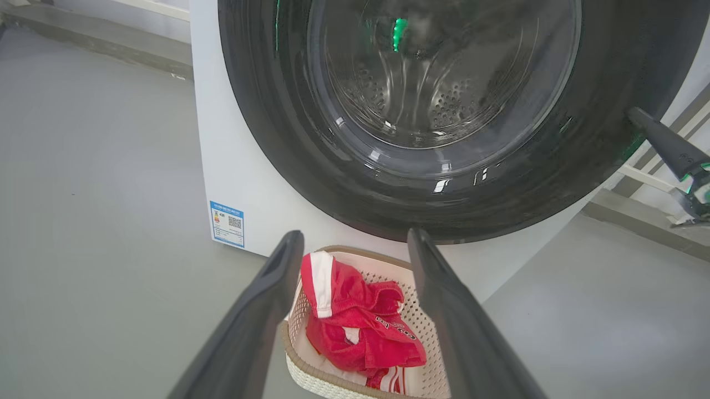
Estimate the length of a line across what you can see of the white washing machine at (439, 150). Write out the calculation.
Actual size ≈ 60.6 cm
Opposite edges: (202, 150), (633, 150)
Apparent size = 633 - 202 = 431 px
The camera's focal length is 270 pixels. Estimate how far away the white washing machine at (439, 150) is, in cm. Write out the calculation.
Depth = focal length × actual size / apparent size = 270 × 60.6 / 431 = 38.0 cm
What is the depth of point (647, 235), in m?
1.331
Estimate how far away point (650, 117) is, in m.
0.262
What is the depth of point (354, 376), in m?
0.454
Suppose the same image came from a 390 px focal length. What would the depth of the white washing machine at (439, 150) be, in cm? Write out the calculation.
Depth = focal length × actual size / apparent size = 390 × 60.6 / 431 = 54.8 cm
